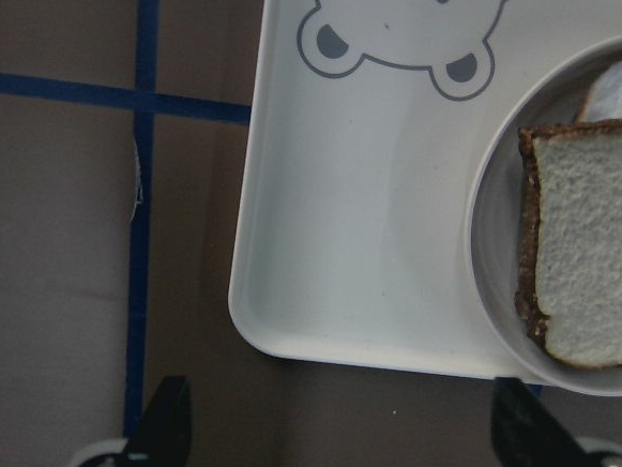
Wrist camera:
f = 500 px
Question: State whether the plate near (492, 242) appears left or right of the gripper.
Answer: Right.

Question: Tell me the horizontal and vertical moves to align the end effector with the bread.
Answer: Right 13.1 centimeters; up 3.2 centimeters.

Question: From the camera, how far is the bread?
Answer: 25.0 centimeters.

Question: Along the gripper's forward direction, how far do the fingertips have left to the plate?
Answer: 12.2 centimeters.

